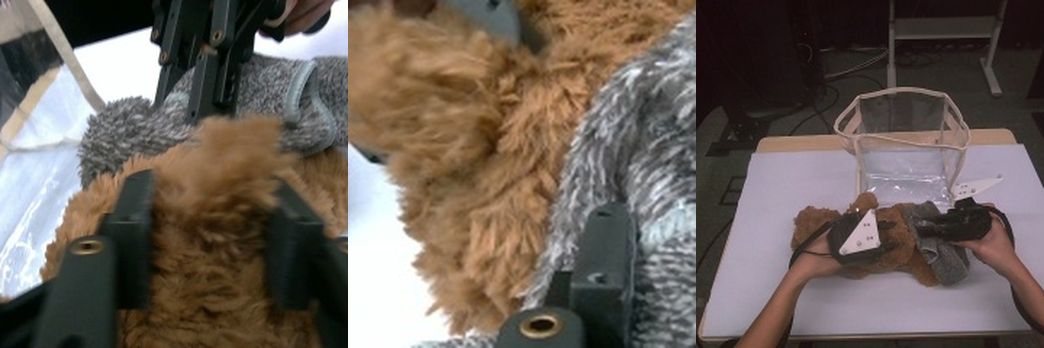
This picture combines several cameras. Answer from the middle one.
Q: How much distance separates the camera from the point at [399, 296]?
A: The range from the camera to the point at [399, 296] is 29.2 centimetres.
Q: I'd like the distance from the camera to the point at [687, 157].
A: The estimated depth of the point at [687, 157] from the camera is 9.2 centimetres.
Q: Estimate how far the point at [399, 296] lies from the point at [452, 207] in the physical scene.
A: The distance separating the point at [452, 207] and the point at [399, 296] is roughly 14.3 centimetres.
